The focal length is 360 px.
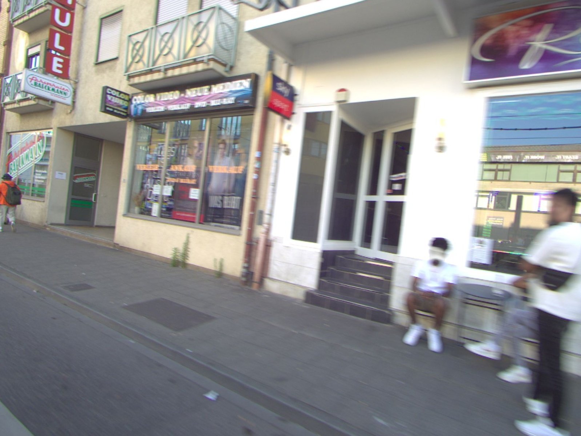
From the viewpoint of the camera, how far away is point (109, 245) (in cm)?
959

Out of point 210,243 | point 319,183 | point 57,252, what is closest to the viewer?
point 319,183

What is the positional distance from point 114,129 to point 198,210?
15.3 ft

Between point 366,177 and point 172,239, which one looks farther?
point 172,239

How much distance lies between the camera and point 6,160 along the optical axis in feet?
47.8

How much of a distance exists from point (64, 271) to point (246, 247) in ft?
11.5

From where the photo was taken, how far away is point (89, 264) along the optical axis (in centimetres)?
767

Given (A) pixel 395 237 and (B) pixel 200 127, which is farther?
(B) pixel 200 127

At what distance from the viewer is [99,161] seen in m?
13.0

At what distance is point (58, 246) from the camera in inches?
365

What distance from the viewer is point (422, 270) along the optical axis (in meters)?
4.38

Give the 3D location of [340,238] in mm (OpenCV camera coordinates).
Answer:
(904, 365, 6442)

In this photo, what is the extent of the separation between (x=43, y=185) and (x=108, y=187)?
229cm

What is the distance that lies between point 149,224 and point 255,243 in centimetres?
338

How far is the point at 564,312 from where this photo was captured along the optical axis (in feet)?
8.32

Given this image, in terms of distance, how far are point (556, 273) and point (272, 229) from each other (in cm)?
445

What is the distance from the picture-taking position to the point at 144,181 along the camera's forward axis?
9.54m

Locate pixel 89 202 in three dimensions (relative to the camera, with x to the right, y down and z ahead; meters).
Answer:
(-7.06, -0.52, 12.88)

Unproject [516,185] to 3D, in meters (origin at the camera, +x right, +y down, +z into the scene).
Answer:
(5.69, -0.78, 8.83)

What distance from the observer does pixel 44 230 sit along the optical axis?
11652 millimetres

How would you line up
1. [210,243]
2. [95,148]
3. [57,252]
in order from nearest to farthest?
[210,243]
[57,252]
[95,148]

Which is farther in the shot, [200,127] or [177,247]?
[200,127]

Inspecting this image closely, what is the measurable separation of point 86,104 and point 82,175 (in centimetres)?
290
